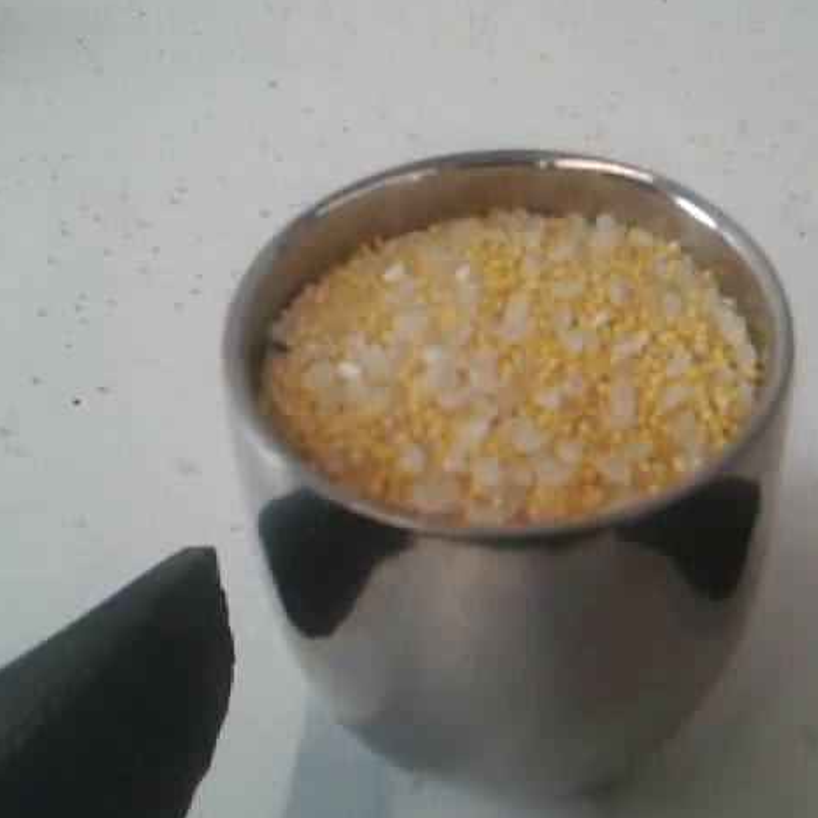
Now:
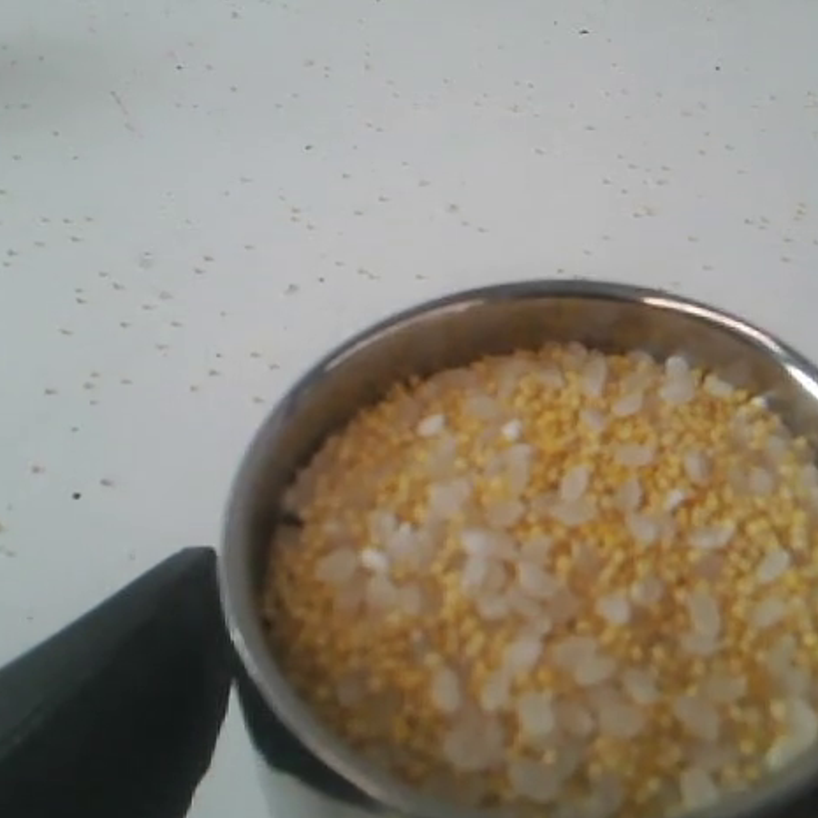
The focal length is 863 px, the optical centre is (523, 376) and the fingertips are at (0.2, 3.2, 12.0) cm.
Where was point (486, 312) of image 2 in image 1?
[439, 182]
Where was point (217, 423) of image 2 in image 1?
[201, 333]
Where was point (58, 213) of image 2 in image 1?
[36, 153]
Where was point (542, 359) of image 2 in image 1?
[490, 222]
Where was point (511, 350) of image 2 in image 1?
[462, 216]
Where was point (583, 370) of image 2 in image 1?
[525, 228]
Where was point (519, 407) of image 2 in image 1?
[470, 257]
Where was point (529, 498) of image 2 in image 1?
[479, 323]
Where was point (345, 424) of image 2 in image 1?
[319, 277]
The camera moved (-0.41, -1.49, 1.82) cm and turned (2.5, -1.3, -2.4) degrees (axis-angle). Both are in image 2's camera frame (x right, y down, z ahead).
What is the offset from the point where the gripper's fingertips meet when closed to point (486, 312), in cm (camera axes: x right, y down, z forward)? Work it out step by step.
Match in image 1: (439, 182)
Lens distortion: small
Corrected for the turn = (439, 182) rotated by (-2.5, 1.3, 2.4) degrees = (467, 219)
Shift in y = 219 - 312 = -93 px
Pixels from centre = 219 - 376 = -157 px
Depth = (focal length * move down - pixels from centre * move ahead) / shift = (863 * (-1.49) - (-157) * 1.82) / (-93) = (-1285.87 - (-285.74)) / (-93) = -1000.13 / (-93) = 10.8 cm
Right of the camera = (x - centre x) * depth / focal length = (486 - 523) * 10.8 / 863 = -0.5 cm
Down from the camera = (y - centre y) * depth / focal length = (312 - 376) * 10.8 / 863 = -0.8 cm
Offset = (right, down, depth) - fingertips = (-0.5, -0.8, 10.8) - (0.2, 3.2, 12.0) = (-0.7, -4.0, -1.2) cm
Between the fingers? no
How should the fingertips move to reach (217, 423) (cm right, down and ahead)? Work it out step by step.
Match in image 1: (201, 333)
Lens distortion: small
Corrected for the turn = (201, 333) rotated by (-2.5, 1.3, 2.4) degrees = (225, 358)
Shift in y = 358 - 423 = -65 px
Pixels from centre = 358 - 376 = -18 px
Depth = (focal length * move down - pixels from centre * move ahead) / shift = (863 * (-1.49) - (-18) * 1.82) / (-65) = (-1285.87 - (-32.76)) / (-65) = -1253.11 / (-65) = 19.3 cm
Right of the camera = (x - centre x) * depth / focal length = (217 - 523) * 19.3 / 863 = -6.8 cm
Down from the camera = (y - centre y) * depth / focal length = (423 - 376) * 19.3 / 863 = 1.1 cm
Offset = (right, down, depth) - fingertips = (-6.8, 1.1, 19.3) - (0.2, 3.2, 12.0) = (-7.0, -2.1, 7.3) cm
Between the fingers? no
